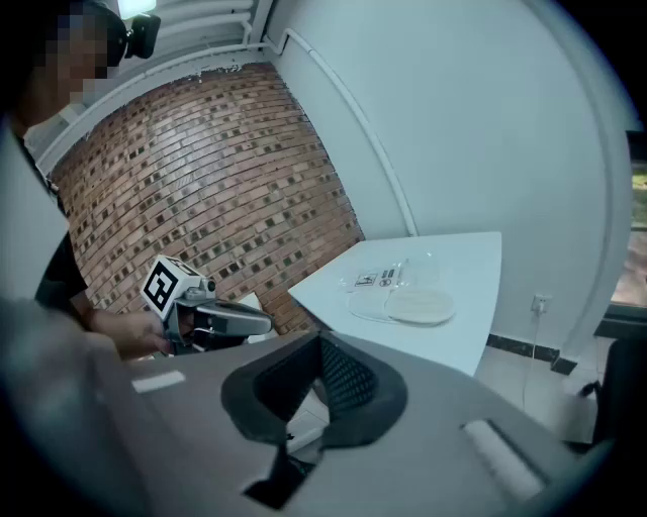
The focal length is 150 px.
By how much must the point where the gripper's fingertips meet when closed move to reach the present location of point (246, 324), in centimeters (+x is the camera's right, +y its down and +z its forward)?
(-9.4, 3.6, 7.4)

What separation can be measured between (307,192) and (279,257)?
452 mm

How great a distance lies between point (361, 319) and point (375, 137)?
831mm

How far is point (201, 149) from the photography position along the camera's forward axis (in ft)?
2.040

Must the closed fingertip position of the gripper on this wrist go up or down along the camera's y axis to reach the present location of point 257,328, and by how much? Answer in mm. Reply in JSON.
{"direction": "down", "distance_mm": 43}

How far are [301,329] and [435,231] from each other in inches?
38.26

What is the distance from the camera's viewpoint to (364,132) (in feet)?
2.200

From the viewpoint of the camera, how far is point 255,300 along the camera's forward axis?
755 mm

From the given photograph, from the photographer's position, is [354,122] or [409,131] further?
[354,122]

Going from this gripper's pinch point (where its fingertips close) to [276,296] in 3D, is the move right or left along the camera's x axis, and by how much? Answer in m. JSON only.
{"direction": "left", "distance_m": 0.266}

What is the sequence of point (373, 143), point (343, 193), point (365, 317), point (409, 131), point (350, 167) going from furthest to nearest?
point (343, 193) → point (350, 167) → point (373, 143) → point (409, 131) → point (365, 317)

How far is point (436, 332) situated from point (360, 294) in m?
0.260

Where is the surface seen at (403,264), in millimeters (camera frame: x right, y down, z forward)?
(307, 26, 539)

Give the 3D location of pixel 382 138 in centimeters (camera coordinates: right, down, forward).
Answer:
(30.1, -59.6, 62.7)

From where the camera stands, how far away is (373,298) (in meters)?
0.429

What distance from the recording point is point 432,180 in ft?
1.833

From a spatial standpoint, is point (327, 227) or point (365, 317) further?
point (327, 227)

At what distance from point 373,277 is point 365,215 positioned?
1.950 ft

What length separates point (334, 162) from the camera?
3.196 ft

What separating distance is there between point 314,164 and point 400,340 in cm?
106.8

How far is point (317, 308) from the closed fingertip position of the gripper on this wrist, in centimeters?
44.7

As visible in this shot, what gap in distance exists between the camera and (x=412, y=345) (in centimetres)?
24.7

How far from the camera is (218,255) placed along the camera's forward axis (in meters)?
0.719

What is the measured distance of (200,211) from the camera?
0.661 meters

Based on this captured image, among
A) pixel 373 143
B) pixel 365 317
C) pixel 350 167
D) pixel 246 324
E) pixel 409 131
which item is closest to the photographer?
pixel 246 324

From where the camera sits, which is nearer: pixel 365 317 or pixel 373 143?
pixel 365 317

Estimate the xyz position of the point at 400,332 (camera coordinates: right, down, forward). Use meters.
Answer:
(0.168, 0.163, 0.289)
